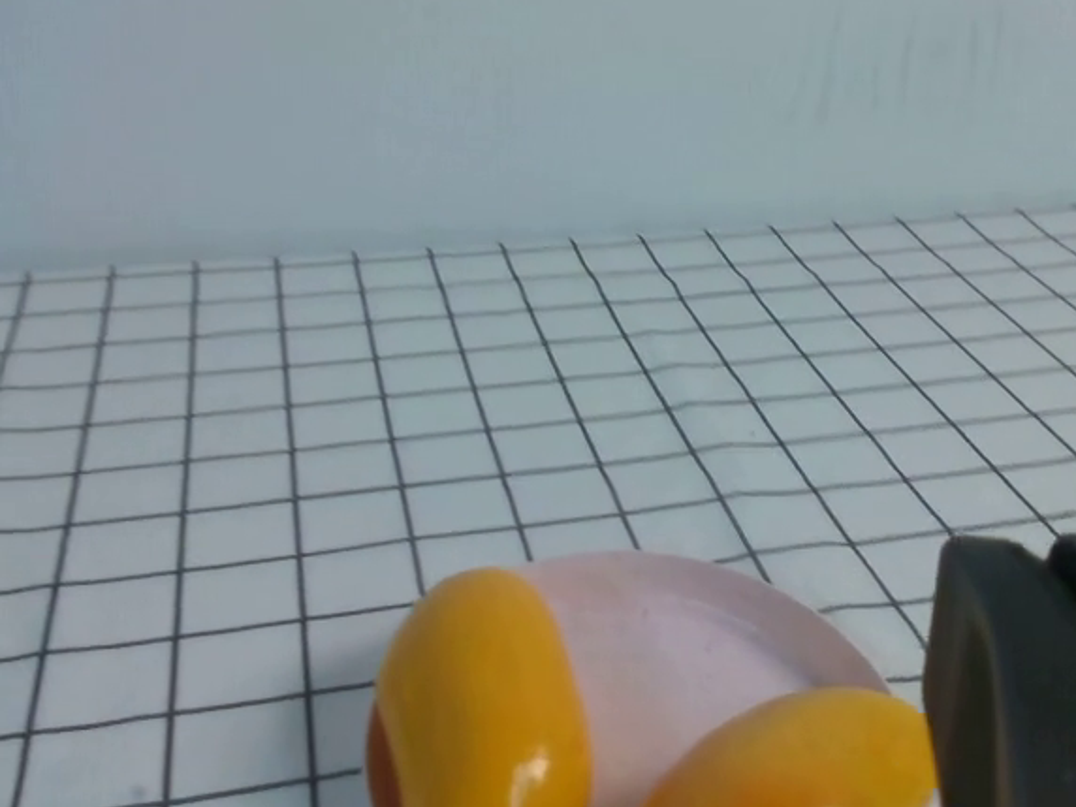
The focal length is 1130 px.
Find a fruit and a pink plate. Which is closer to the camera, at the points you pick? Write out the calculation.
Fruit: pixel (478, 704), depth ≈ 33.1 cm
Pink plate: pixel (680, 640), depth ≈ 42.5 cm
Comparison: 33.1 < 42.5
Closer to the camera: fruit
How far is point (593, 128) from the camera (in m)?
0.68
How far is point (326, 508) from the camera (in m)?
0.49
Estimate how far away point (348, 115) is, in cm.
64.2
